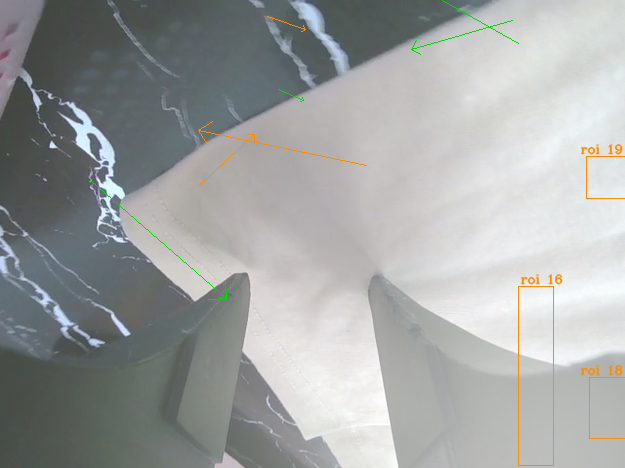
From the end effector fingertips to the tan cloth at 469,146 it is 7.6 cm.
